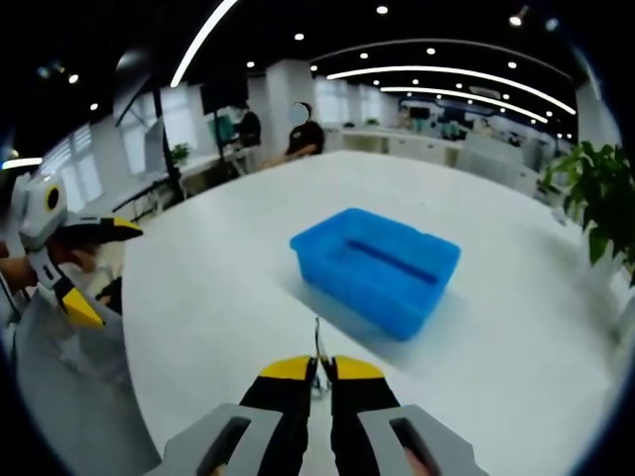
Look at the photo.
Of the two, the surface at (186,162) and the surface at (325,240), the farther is the surface at (186,162).
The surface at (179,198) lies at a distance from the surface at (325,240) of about 0.856 m.
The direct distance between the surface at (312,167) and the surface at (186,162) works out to 2.493 m.
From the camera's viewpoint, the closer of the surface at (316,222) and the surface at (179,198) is the surface at (316,222).
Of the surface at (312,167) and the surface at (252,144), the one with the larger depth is the surface at (252,144).
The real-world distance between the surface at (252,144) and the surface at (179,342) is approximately 2.283 m.
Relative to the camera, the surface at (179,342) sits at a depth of 0.188 m.
